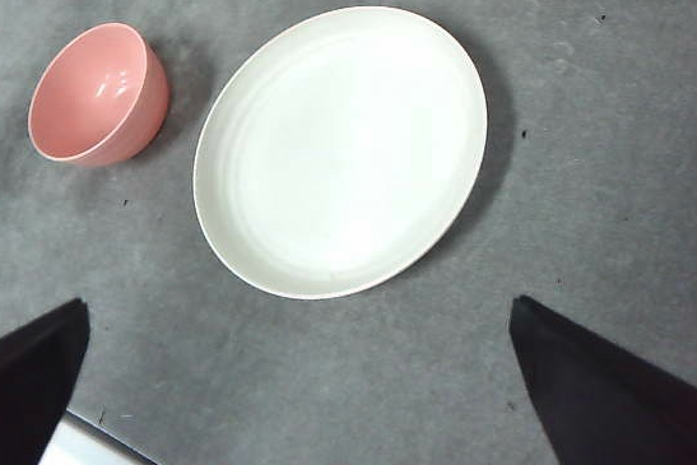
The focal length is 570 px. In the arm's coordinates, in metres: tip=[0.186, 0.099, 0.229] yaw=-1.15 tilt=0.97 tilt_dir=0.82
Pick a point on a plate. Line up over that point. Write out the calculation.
Plate: at (342, 147)
Where the gripper would land: (507, 413)
Error right in the picture ≈ -0.075 m
Error up in the picture ≈ 0.164 m
Picture right, in the arm's axes = (cos(yaw), sin(yaw)) = (cos(-1.15), sin(-1.15)) = (0.408, -0.913)
Picture up, in the arm's axes = (-sin(yaw), cos(yaw)) = (0.913, 0.408)
Move = error right × picture right + error up × picture up = -0.075 × (0.408, -0.913) + 0.164 × (0.913, 0.408) = (0.119, 0.135) m
New position = tip + move = (0.186, 0.099) + (0.119, 0.135) = (0.305, 0.234) m
Length of the move = √(0.119² + 0.135²) = 0.180 m
Lined up before moving (within 0.02 m)? 0.180 ≥ 0.02, so no
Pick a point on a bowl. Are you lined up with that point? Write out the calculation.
Bowl: at (98, 108)
Where the gripper would land: (507, 413)
Error right in the picture ≈ -0.295 m
Error up in the picture ≈ 0.255 m
Picture right, in the arm's axes = (cos(yaw), sin(yaw)) = (cos(-1.15), sin(-1.15)) = (0.408, -0.913)
Picture up, in the arm's axes = (-sin(yaw), cos(yaw)) = (0.913, 0.408)
Move = error right × picture right + error up × picture up = -0.295 × (0.408, -0.913) + 0.255 × (0.913, 0.408) = (0.112, 0.373) m
New position = tip + move = (0.186, 0.099) + (0.112, 0.373) = (0.298, 0.472) m
Length of the move = √(0.112² + 0.373²) = 0.389 m
Lined up (within 0.02 m)? 0.389 ≥ 0.02, so no
